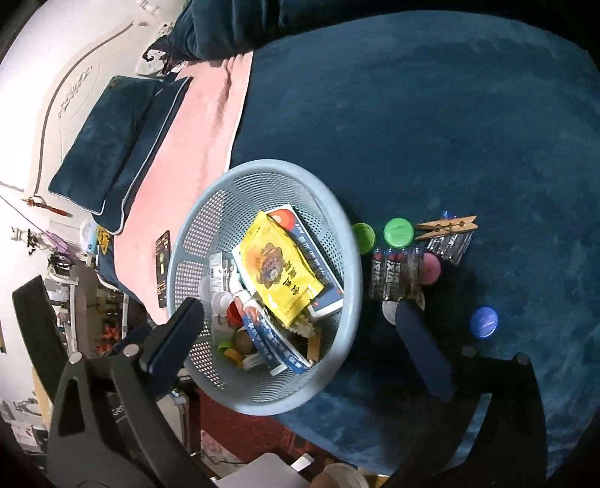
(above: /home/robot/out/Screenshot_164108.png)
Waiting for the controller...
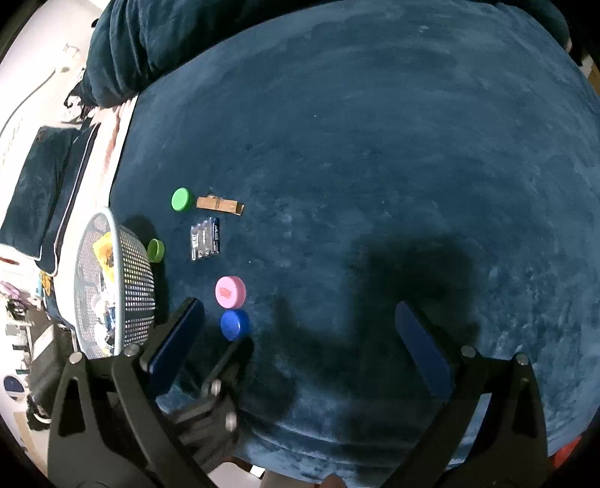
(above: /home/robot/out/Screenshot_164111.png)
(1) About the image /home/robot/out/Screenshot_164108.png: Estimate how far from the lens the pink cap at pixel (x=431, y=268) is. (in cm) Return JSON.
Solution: {"estimate_cm": 17.5}
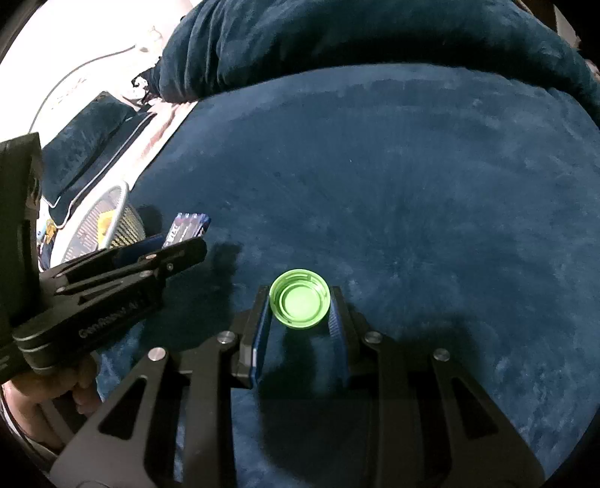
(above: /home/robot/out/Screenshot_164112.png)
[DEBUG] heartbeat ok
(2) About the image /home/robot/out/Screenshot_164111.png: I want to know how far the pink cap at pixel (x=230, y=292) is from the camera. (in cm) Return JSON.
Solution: {"estimate_cm": 19.8}
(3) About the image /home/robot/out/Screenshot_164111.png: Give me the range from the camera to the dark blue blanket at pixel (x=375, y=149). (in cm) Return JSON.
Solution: {"estimate_cm": 18.3}
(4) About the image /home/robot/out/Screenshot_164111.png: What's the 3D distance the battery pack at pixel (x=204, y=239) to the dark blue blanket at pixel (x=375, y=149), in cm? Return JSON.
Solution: {"estimate_cm": 19.3}
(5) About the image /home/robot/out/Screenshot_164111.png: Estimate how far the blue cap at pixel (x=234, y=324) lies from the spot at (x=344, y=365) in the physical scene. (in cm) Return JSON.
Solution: {"estimate_cm": 10.0}
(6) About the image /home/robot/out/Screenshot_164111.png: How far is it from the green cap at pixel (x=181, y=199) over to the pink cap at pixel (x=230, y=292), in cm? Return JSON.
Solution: {"estimate_cm": 13.8}
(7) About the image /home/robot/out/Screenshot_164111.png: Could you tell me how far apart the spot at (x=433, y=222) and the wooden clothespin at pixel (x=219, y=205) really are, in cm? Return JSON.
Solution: {"estimate_cm": 20.1}
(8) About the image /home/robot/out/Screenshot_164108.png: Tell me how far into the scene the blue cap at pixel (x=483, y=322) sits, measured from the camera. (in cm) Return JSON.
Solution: {"estimate_cm": 13.5}
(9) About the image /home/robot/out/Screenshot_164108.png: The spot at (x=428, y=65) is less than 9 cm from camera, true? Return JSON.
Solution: {"estimate": false}
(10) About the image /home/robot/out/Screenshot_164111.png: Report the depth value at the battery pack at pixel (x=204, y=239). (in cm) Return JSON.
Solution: {"estimate_cm": 23.7}
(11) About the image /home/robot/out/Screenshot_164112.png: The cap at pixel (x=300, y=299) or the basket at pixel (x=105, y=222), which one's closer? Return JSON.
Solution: {"estimate": "cap"}
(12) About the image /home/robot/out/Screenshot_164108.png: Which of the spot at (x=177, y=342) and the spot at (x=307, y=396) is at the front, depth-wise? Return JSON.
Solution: {"estimate": "spot at (x=177, y=342)"}
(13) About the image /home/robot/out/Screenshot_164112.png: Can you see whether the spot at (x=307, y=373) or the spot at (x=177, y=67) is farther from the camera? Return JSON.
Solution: {"estimate": "spot at (x=177, y=67)"}
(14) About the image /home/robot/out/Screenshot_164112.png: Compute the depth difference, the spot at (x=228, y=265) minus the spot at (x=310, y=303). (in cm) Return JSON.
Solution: {"estimate_cm": 8.4}
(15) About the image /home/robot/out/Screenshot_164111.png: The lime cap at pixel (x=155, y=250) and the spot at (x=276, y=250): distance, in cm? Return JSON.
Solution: {"estimate_cm": 18.1}
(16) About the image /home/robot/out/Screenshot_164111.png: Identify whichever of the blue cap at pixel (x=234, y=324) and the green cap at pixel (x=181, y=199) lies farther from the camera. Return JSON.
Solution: {"estimate": "green cap"}
